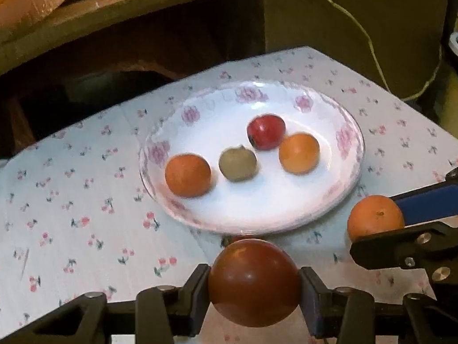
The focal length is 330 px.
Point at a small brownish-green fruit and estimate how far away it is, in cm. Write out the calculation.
Pixel: (238, 163)
Edge pixels: (219, 167), (256, 160)
Apparent size = √((256 - 219)² + (167 - 160)²) = 38 px
Actual size ≈ 2.9 cm
Depth = focal length × actual size / apparent size = 330 × 2.9 / 38 = 25.2 cm
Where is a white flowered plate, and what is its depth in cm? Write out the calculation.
Pixel: (277, 201)
Edge pixels: (140, 158), (362, 158)
Apparent size = 362 - 140 = 222 px
Actual size ≈ 17.4 cm
Depth = focal length × actual size / apparent size = 330 × 17.4 / 222 = 25.9 cm
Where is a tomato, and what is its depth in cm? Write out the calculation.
Pixel: (265, 131)
Edge pixels: (247, 132), (284, 132)
Apparent size = 284 - 247 = 37 px
Actual size ≈ 3.3 cm
Depth = focal length × actual size / apparent size = 330 × 3.3 / 37 = 29.4 cm
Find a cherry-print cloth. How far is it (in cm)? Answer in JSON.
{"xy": [66, 221], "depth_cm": 25.2}
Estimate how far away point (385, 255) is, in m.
0.144
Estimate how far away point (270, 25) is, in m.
0.407
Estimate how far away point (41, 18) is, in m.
0.267
